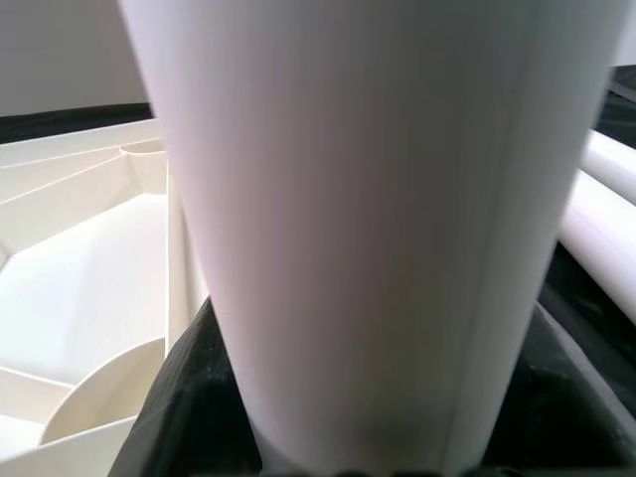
Give an estimate of the distance between the spot at (373, 216) and the spot at (617, 45). Give it in centimeters. Roughly is fine. Format: JSON Answer: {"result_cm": 4}
please estimate depth for the spot at (477, 437)
Give it in centimeters. Roughly is fine. Format: JSON Answer: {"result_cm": 6}
Has the spot at (291, 179) got more than 3 centimeters of space between it and the camera? Format: JSON Answer: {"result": true}
Depth of the spot at (409, 312) from the viewer? Give it in centimeters. Roughly is fine. Format: JSON Answer: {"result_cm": 6}
The spot at (373, 216) is less than 2.9 centimeters from camera, true? Format: JSON Answer: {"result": false}
If you measured straight from the spot at (409, 312) to the spot at (315, 26) with a ruler, what would you get? Give it in centimeters. Roughly is fine. Format: JSON Answer: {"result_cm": 4}
Please give distance of the spot at (477, 437) from the spot at (291, 179). Give it in centimeters. Roughly is fine. Format: JSON Answer: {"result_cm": 5}
